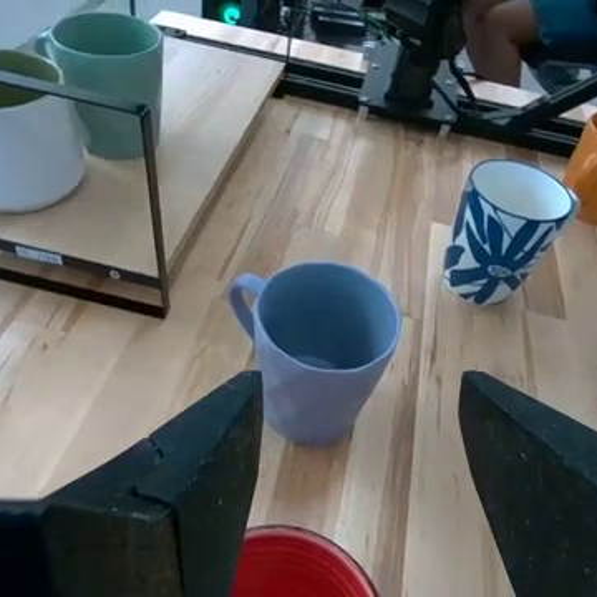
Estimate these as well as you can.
Is the white mug at <5, 146> found to the left or right of the blue-grey mug at <322, 317> in this wrist-cam image?
left

In the camera frame, which vertical direction should the end effector take to avoid the teal green mug at <111, 67>: down or up?
down

Tell me: right or left, which direction moves the gripper away from the teal green mug at <111, 67>?
right

Please state whether the pale blue handle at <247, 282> is down or up from the white mug at <5, 146> in the image frame.
down

As the image shows it, is the teal green mug at <111, 67> left or right of the pale blue handle?
left

